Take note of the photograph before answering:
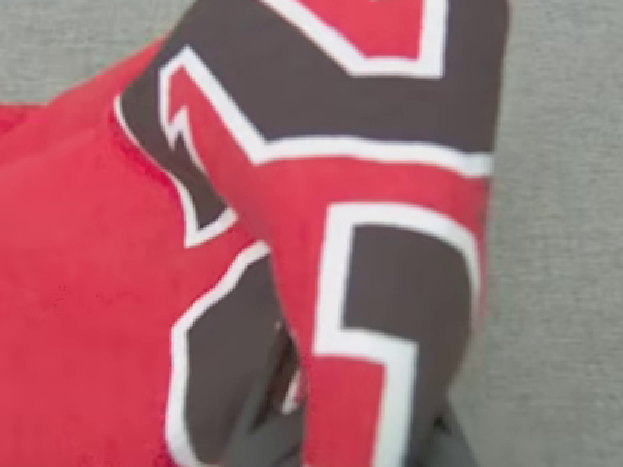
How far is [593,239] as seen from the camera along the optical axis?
222mm

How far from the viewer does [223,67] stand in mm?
104

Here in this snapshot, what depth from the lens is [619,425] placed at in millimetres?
197

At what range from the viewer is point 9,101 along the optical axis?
233 mm

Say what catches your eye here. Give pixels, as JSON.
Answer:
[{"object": "garment", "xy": [341, 192]}]

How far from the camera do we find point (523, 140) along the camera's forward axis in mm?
236

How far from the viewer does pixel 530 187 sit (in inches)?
9.00

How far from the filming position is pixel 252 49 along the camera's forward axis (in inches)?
3.99

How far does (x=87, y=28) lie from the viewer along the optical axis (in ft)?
0.814
